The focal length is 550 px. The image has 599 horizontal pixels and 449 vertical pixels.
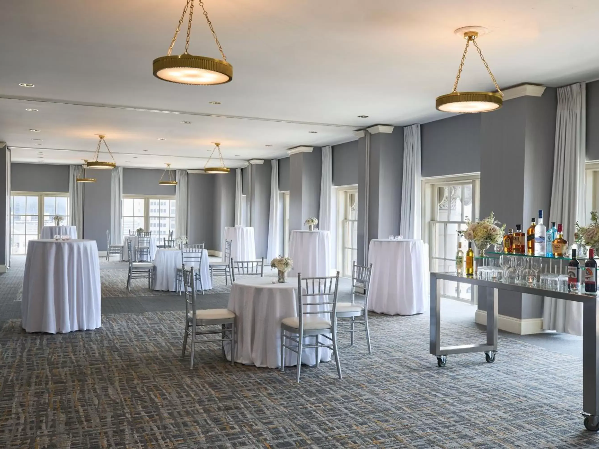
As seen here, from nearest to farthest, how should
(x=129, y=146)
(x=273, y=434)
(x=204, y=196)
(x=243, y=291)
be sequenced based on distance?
1. (x=273, y=434)
2. (x=243, y=291)
3. (x=129, y=146)
4. (x=204, y=196)

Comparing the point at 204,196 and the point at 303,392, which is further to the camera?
the point at 204,196

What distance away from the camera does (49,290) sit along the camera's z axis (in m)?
6.53

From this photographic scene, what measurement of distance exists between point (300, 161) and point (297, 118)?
12.9 ft

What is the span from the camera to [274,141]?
1289cm

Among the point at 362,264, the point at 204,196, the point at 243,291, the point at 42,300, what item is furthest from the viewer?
the point at 204,196

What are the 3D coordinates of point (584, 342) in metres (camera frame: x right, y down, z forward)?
(2.01, 0.83, 3.93)

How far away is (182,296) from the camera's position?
9.98 meters

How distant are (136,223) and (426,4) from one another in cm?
1727

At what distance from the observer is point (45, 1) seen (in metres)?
4.44

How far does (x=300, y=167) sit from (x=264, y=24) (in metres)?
8.81

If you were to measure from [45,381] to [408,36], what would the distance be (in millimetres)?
4525

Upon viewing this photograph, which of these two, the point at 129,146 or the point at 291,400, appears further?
the point at 129,146

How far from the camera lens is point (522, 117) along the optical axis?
7016 mm

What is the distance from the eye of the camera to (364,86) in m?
7.27

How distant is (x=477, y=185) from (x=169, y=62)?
6.53 m

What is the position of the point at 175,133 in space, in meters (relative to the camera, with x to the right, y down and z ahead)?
(-2.64, -1.93, 11.71)

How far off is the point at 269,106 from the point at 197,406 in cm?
552

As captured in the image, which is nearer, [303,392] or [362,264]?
[303,392]

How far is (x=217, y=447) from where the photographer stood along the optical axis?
3487 mm

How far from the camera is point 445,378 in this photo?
16.7ft

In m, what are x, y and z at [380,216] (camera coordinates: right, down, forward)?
(1.51, -0.14, 10.32)

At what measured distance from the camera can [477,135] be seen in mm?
8774
